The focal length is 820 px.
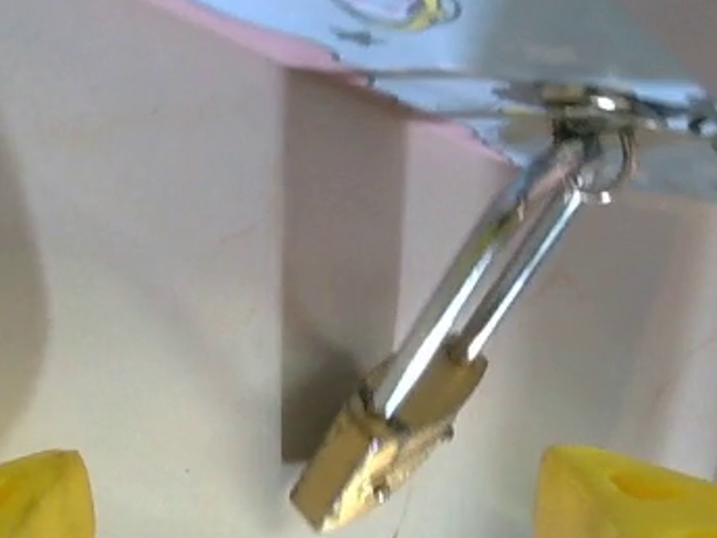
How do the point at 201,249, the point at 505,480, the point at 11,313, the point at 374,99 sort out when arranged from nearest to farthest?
the point at 11,313
the point at 201,249
the point at 374,99
the point at 505,480

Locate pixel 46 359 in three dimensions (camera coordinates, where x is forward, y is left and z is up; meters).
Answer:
(0.096, 0.037, -0.011)

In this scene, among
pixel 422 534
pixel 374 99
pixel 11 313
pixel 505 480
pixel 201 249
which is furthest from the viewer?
pixel 505 480

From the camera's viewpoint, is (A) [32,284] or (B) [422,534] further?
(B) [422,534]

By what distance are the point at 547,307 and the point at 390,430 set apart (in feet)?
0.324

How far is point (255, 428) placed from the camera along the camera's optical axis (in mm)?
130

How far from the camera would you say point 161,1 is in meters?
0.091

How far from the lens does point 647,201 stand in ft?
0.839

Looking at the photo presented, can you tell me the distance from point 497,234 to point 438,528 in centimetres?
9.4

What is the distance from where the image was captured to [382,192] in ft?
0.471

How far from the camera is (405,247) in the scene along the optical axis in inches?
6.02

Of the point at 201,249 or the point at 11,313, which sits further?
the point at 201,249

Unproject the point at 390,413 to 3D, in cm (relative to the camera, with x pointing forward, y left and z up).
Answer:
(12.2, -0.4, -2.1)

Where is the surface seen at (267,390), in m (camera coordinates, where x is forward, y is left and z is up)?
(0.130, 0.014, -0.019)

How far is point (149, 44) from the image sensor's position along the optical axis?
0.097 metres

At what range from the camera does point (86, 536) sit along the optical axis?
9.4 centimetres

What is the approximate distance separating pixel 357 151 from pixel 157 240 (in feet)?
0.139

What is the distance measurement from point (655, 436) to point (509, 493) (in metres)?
0.120

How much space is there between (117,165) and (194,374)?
3.4cm

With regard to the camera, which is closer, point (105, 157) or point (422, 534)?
point (105, 157)

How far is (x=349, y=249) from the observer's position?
0.139 meters

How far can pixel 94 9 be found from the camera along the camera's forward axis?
0.293 feet
